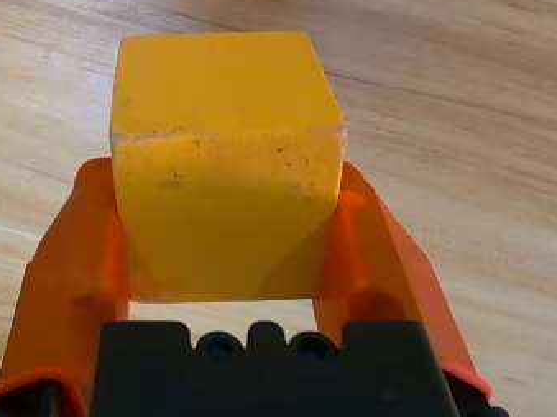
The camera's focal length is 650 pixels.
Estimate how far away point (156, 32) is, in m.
0.226
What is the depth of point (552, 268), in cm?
25.6
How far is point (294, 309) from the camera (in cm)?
26.7
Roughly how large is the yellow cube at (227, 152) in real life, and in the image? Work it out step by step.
True size ≈ 5.3 cm
Edge pixels: (224, 35), (232, 299)
Size in pixels = √((232 - 224)² + (299 - 35)²) = 264 px
